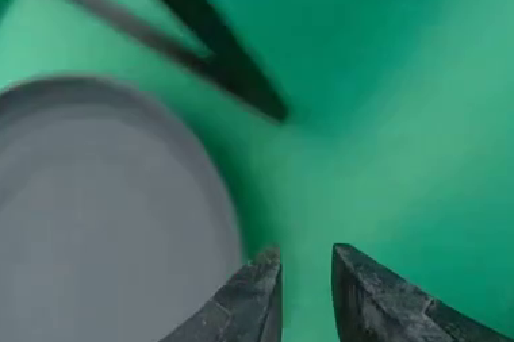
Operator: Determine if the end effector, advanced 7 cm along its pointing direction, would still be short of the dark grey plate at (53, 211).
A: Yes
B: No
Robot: A
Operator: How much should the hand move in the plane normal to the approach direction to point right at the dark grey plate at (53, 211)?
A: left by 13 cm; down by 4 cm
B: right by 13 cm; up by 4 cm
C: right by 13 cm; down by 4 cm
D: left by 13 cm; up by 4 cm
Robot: A
